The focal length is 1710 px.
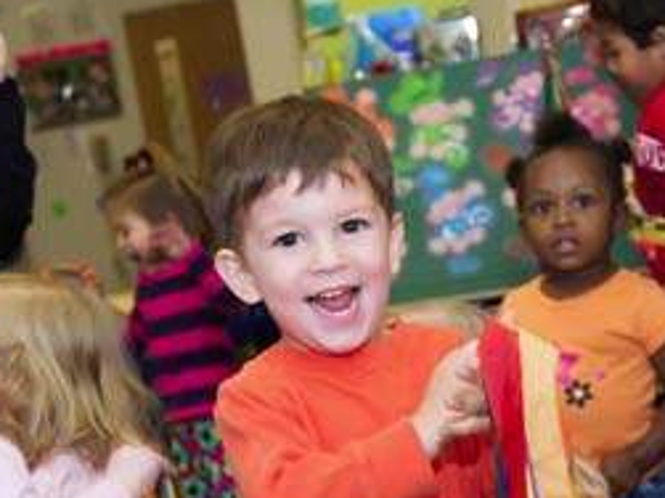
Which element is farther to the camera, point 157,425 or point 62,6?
point 62,6

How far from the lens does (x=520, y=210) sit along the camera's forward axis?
2.98m

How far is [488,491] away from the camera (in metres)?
1.83

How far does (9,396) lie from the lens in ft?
7.81

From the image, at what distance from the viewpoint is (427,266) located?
503 centimetres

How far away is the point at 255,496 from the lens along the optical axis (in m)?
1.67

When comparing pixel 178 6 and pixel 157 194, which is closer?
pixel 157 194

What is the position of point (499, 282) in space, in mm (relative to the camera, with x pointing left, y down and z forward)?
(-492, 98, 5015)

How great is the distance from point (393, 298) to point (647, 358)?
2.34 m

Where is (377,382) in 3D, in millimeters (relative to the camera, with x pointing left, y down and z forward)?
(-46, 138, 1754)

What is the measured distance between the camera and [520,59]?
4945 millimetres

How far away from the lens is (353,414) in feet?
5.70

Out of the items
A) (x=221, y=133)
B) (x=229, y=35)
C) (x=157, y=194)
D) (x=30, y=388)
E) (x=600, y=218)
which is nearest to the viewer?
(x=221, y=133)

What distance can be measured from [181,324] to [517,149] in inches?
71.1

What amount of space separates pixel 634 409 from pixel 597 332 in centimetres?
14

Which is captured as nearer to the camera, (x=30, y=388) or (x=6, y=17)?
(x=30, y=388)

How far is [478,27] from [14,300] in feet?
9.67

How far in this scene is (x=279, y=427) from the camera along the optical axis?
1.71 metres

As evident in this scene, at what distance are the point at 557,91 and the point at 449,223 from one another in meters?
0.50

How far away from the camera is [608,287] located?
2.83m

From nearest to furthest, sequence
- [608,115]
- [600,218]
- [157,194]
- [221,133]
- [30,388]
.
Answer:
1. [221,133]
2. [30,388]
3. [600,218]
4. [157,194]
5. [608,115]

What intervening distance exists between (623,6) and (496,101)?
1.85m

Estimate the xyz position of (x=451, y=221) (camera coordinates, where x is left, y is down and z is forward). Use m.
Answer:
(-0.35, -0.08, 5.02)
